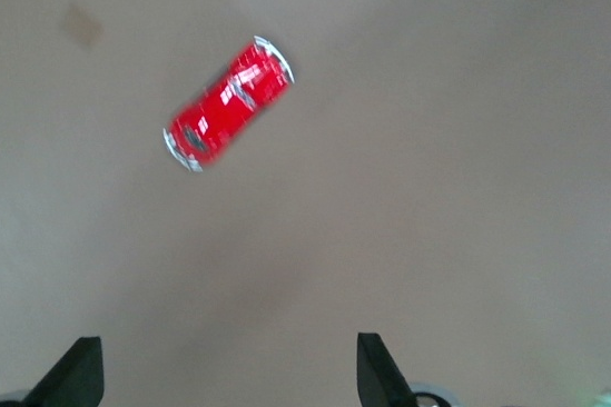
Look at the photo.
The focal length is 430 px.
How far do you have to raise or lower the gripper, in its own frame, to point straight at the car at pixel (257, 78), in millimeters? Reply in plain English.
The gripper's vertical error to the car at pixel (257, 78), expressed in its own frame, is 128mm up.
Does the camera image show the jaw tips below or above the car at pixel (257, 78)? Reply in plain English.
The jaw tips appear below the car at pixel (257, 78) in the camera image.
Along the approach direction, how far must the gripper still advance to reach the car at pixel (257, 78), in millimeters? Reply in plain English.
The gripper's remaining advance to be level with the car at pixel (257, 78) is 199mm.
